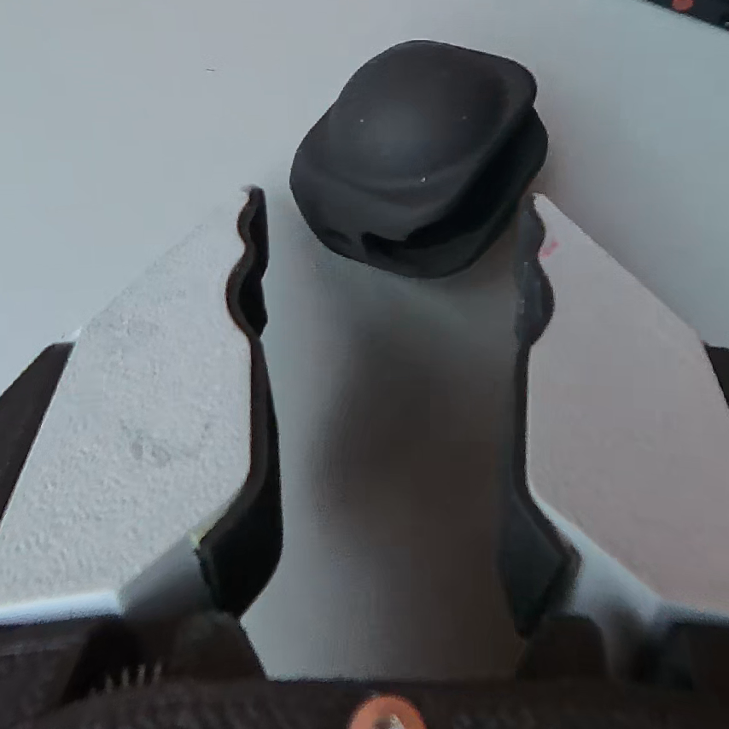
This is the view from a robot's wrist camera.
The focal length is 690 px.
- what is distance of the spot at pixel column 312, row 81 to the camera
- 169 millimeters.
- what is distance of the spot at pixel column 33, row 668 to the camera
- 64 millimeters.
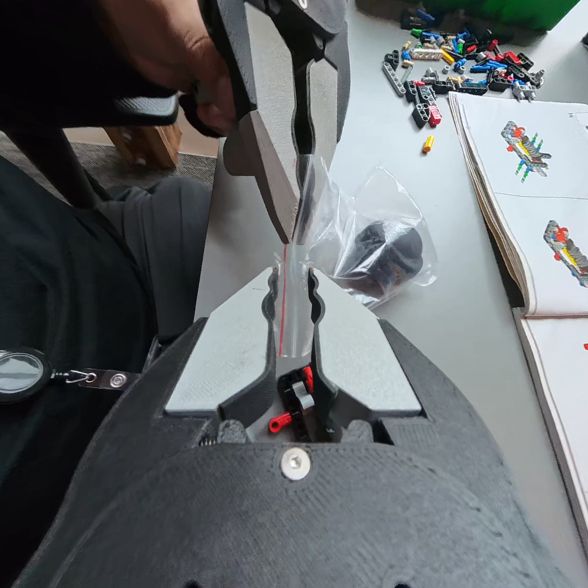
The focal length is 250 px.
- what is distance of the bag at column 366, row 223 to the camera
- 180 millimeters.
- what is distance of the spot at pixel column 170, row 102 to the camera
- 271 millimeters.
